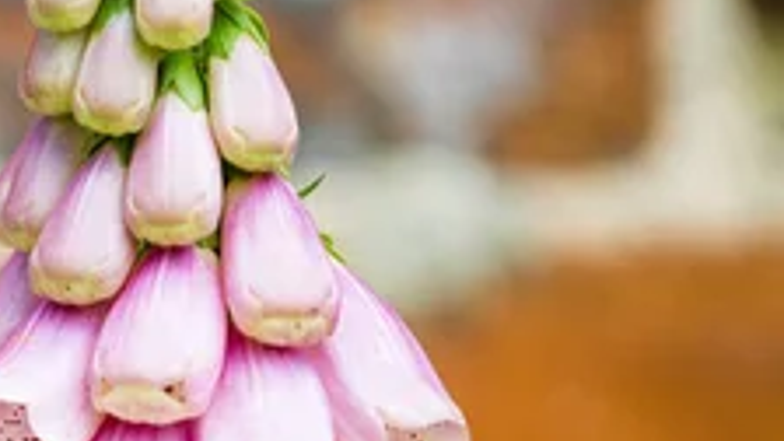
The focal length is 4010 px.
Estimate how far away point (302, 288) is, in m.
0.590
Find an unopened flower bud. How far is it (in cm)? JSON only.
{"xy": [176, 166], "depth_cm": 58.5}
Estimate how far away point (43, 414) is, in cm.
59.7
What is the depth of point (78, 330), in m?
0.607
